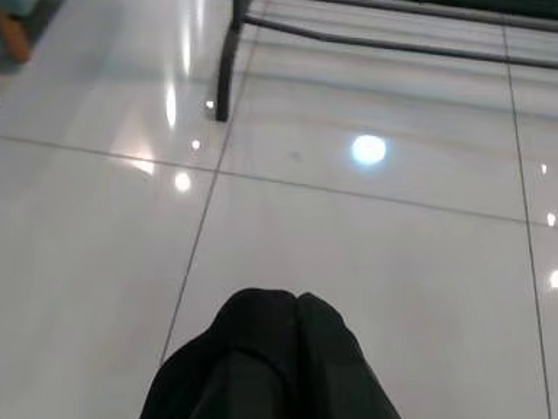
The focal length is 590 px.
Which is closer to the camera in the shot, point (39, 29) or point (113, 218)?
point (113, 218)

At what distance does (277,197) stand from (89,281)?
332 mm

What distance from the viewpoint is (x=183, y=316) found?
32.76 inches

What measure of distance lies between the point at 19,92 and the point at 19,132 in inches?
4.29

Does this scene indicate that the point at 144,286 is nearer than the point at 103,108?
Yes

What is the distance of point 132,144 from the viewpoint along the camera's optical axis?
3.369ft

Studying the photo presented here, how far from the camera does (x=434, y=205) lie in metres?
0.999

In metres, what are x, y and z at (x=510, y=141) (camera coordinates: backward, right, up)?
(-1.105, 0.418, 0.121)

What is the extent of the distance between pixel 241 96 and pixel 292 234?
0.327m

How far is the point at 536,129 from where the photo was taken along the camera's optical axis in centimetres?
112.9

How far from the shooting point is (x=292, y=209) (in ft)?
3.173

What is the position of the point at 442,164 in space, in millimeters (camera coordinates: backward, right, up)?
(-1056, 285, 77)

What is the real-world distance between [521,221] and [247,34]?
650 millimetres

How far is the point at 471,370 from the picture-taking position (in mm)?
825

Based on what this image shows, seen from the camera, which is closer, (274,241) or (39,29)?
(274,241)

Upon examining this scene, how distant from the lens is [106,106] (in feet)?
3.542

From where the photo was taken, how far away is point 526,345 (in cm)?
85.6

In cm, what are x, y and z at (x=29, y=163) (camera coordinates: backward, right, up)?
(-98.2, -42.5, 7.9)

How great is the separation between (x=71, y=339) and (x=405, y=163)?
627 millimetres

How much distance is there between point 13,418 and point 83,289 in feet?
0.665

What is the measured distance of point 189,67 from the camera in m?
1.162
